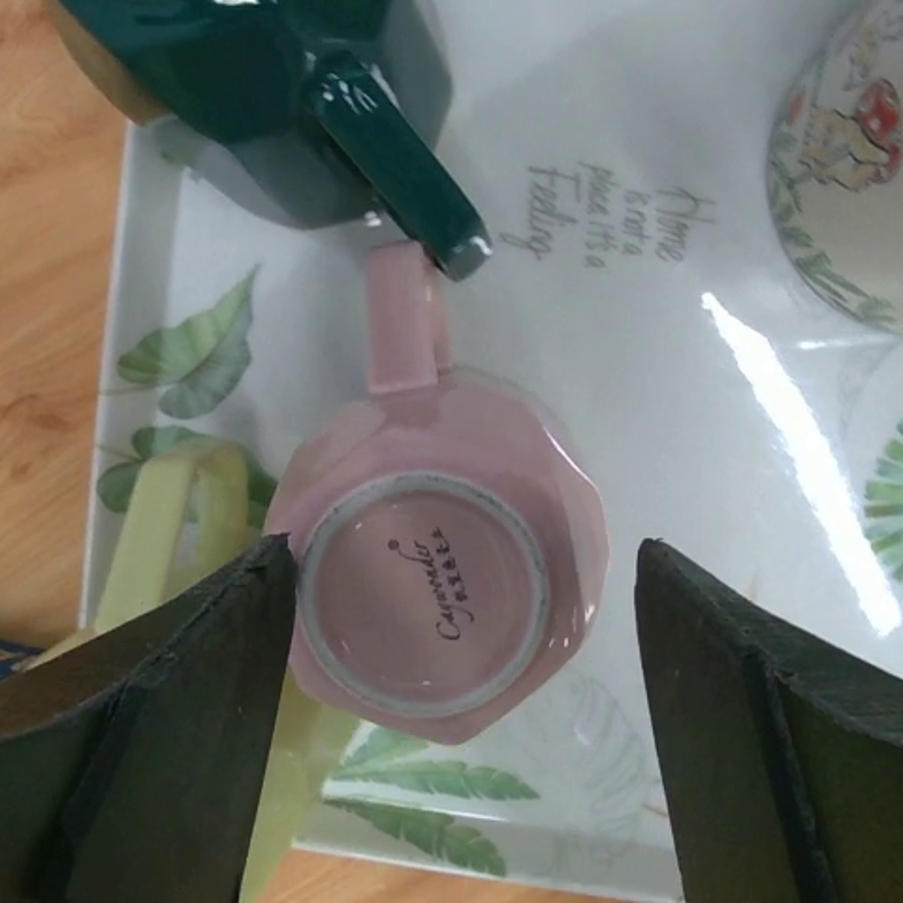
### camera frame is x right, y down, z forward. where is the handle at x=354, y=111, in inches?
(-1.0, -2.9, 6.9)

